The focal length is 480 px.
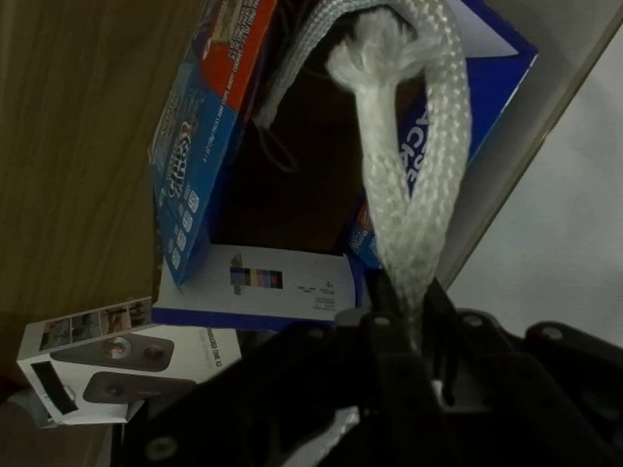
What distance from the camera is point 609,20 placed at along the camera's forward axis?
29.9 centimetres

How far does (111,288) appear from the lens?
1.860ft

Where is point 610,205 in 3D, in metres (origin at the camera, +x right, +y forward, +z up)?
(0.175, 0.278, 0.016)

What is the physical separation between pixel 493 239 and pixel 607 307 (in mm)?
94

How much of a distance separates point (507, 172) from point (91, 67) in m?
0.37

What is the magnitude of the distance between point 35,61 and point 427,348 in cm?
43.2

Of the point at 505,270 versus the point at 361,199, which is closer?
the point at 505,270

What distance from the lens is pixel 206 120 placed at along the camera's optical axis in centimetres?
28.7

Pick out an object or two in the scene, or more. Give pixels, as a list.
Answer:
- rope [448, 111]

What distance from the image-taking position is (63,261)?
0.53m

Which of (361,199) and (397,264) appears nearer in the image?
(397,264)

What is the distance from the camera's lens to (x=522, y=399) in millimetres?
89

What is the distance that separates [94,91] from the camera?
1.465ft

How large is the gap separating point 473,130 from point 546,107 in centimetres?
5.4

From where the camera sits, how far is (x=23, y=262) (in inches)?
20.44

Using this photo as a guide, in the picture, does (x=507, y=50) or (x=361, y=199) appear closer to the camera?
(x=507, y=50)

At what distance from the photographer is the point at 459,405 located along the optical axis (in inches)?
4.84

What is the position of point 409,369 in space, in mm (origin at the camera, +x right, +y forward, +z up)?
(20, 98, -28)
